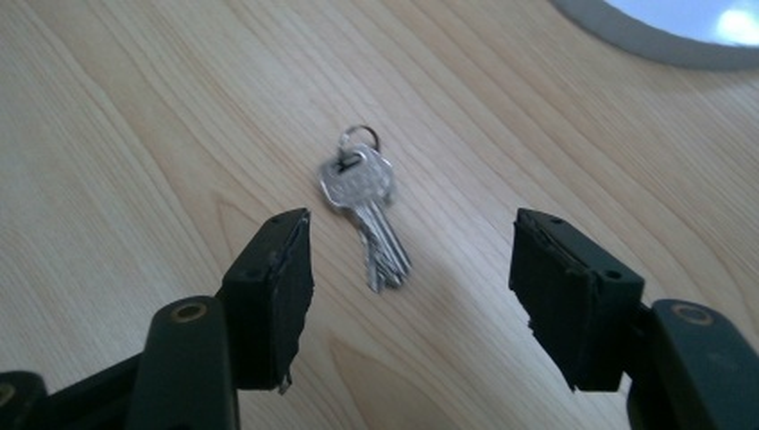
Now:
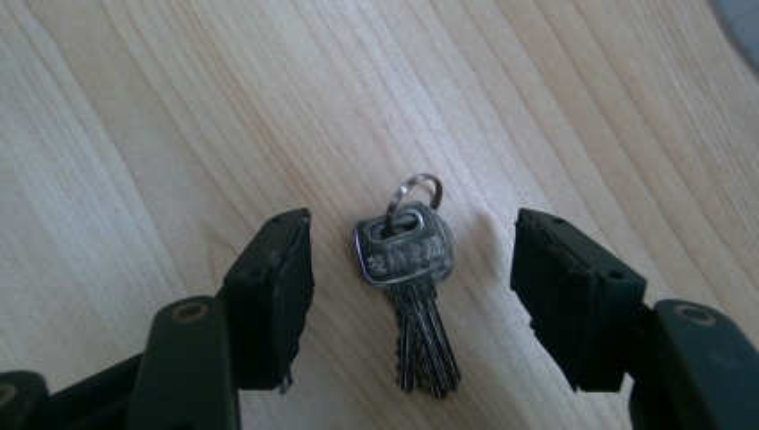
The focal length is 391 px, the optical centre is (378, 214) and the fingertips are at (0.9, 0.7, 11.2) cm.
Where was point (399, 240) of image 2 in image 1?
[351, 172]
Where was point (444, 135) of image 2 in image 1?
[375, 103]
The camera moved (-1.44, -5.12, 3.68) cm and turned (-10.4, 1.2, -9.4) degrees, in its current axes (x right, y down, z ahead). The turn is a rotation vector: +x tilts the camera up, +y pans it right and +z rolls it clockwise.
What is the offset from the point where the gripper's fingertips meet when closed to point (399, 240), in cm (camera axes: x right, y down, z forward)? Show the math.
In image 1: (351, 172)
Lens distortion: small
With the camera's turn undone = (351, 172) rotated by (10.4, -1.2, 9.4) degrees = (355, 93)
Parallax in y = 93 - 240 = -147 px
Pixels from centre = 93 - 214 = -121 px
Depth = (focal length · move down - pixels from centre · move ahead) / parallax = (391 · (-5.12) - (-121) · 3.68) / (-147) = (-2001.92 - (-445.28)) / (-147) = -1556.64 / (-147) = 10.6 cm
Right of the camera = (x - centre x) · depth / focal length = (399 - 378) · 10.6 / 391 = 0.6 cm
Down from the camera = (y - centre y) · depth / focal length = (240 - 214) · 10.6 / 391 = 0.7 cm
From the fingertips = (right, down, depth) - fingertips = (0.6, 0.7, 10.6) - (0.9, 0.7, 11.2) = (-0.3, 0.0, -0.6) cm
Between the fingers? yes
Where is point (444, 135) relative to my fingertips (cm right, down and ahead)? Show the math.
In image 1: (375, 103)
Lens distortion: small
With the camera's turn undone = (375, 103) rotated by (10.4, -1.2, 9.4) degrees = (392, 22)
Parallax in y = 22 - 135 = -113 px
Pixels from centre = 22 - 214 = -192 px
Depth = (focal length · move down - pixels from centre · move ahead) / parallax = (391 · (-5.12) - (-192) · 3.68) / (-113) = (-2001.92 - (-706.56)) / (-113) = -1295.36 / (-113) = 11.5 cm
Right of the camera = (x - centre x) · depth / focal length = (444 - 378) · 11.5 / 391 = 1.9 cm
Down from the camera = (y - centre y) · depth / focal length = (135 - 214) · 11.5 / 391 = -2.3 cm
From the fingertips = (right, down, depth) - fingertips = (1.9, -2.3, 11.5) - (0.9, 0.7, 11.2) = (1.0, -3.0, 0.3) cm
Between the fingers? no
